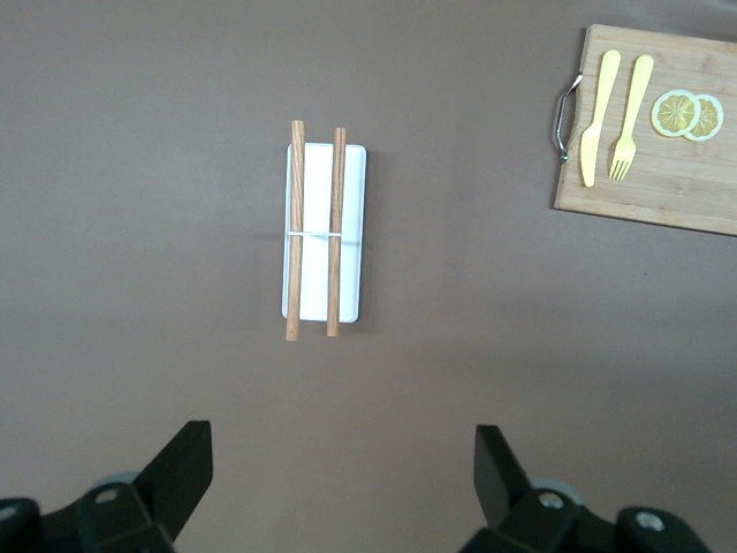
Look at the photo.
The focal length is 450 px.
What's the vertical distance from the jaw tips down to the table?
The tips are 461 mm up.

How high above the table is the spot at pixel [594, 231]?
Its height is 0 mm.

